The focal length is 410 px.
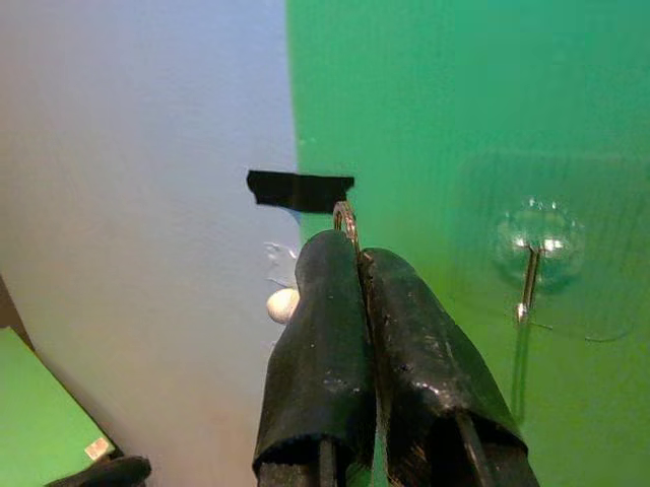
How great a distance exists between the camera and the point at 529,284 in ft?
0.448

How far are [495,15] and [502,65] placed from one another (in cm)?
1.4

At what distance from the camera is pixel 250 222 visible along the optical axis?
0.749ft

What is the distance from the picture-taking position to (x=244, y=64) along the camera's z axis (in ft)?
0.625

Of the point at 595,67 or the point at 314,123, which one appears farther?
the point at 314,123

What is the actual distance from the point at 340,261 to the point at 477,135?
2.97 inches

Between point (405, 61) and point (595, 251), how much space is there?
3.31 inches

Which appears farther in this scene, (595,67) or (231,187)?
(231,187)

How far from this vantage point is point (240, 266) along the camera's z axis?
25.0cm

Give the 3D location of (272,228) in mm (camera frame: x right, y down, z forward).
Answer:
(-28, -5, 217)

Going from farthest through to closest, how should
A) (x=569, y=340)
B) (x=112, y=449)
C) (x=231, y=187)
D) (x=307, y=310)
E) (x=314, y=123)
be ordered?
(x=112, y=449) → (x=231, y=187) → (x=314, y=123) → (x=569, y=340) → (x=307, y=310)

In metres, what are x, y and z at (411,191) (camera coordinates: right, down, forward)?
(0.032, -0.018, 0.152)

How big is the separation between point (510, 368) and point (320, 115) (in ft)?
0.401

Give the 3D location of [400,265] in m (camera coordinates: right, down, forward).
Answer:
(0.016, 0.006, 0.086)

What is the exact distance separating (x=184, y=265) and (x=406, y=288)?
0.252m

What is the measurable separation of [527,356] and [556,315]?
0.020 metres

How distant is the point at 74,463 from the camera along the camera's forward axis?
52.4 cm

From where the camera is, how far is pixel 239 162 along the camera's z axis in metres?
0.217

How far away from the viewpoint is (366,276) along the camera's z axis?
0.083 metres

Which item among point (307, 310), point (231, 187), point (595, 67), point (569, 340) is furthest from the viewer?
point (231, 187)

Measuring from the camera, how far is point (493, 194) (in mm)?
134

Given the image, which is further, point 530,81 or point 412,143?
point 412,143

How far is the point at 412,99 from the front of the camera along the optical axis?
0.140m
